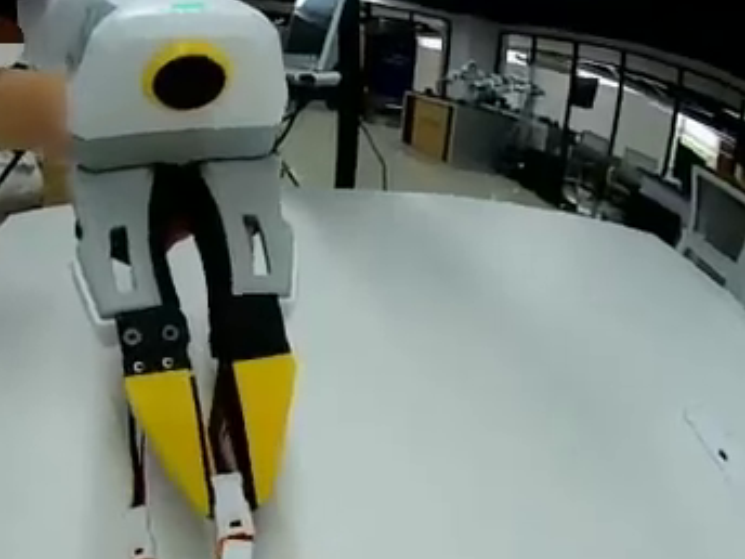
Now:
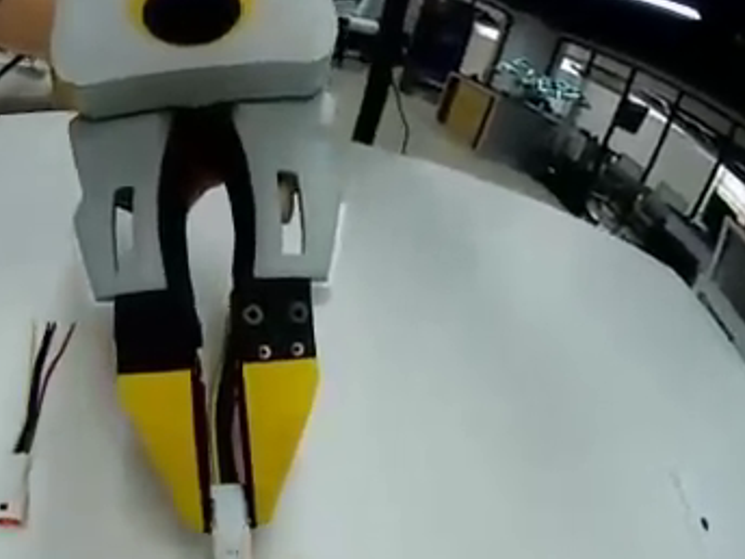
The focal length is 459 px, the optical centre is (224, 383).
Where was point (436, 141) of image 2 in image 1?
[408, 164]
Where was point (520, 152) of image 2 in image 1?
[489, 156]
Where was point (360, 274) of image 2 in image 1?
[377, 306]
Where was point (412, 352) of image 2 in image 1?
[436, 363]
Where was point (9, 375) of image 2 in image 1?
[103, 442]
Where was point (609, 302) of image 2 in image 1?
[598, 279]
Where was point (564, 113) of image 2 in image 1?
[521, 106]
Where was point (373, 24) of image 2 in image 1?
[335, 75]
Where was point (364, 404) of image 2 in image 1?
[408, 412]
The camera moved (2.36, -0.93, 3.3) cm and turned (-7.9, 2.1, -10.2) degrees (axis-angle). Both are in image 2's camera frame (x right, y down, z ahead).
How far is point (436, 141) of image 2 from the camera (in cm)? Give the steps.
Match in image 1: (408, 164)
Lens distortion: too large to triangulate
Depth ≈ 334.0 cm
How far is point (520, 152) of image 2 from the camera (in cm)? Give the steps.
Match in image 1: (489, 156)
Lens distortion: too large to triangulate
Depth ≈ 346.5 cm
